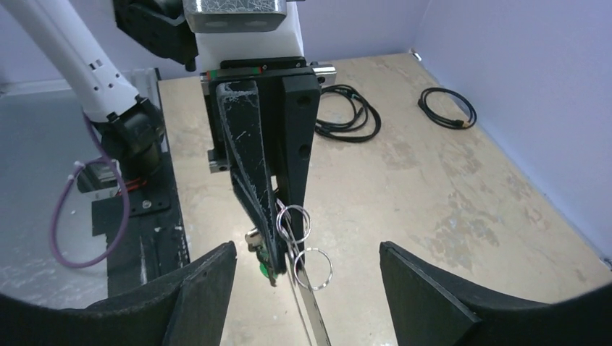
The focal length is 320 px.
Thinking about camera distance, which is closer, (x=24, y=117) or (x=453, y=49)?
(x=24, y=117)

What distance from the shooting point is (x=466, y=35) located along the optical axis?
787 mm

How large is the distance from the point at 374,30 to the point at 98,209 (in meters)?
0.79

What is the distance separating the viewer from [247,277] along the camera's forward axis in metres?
0.48

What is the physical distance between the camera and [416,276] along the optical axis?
0.306ft

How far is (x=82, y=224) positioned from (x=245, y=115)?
0.46 m

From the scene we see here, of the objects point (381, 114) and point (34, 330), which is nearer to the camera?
point (34, 330)

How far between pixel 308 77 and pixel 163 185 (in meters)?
0.45

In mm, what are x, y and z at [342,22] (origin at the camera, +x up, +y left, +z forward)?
(391, -94, 819)

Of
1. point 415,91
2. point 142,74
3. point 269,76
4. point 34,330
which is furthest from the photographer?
point 415,91

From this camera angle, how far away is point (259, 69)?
17.8cm

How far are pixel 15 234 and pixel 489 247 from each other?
30.51 inches

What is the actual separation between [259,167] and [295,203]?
33 millimetres

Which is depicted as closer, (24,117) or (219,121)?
(219,121)

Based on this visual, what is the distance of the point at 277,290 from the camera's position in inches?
18.63

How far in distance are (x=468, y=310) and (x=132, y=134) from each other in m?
0.49

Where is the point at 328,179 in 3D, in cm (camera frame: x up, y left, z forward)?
(-1.4, -4.4, 61.2)

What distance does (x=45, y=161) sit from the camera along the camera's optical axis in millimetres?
554

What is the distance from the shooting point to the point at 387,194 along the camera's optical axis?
0.61 m

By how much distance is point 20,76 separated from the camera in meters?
0.66

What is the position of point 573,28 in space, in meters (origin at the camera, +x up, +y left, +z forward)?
(0.270, -0.501, 0.575)

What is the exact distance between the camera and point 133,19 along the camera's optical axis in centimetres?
25.3

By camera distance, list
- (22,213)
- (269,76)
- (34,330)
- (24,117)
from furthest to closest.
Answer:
1. (24,117)
2. (22,213)
3. (269,76)
4. (34,330)
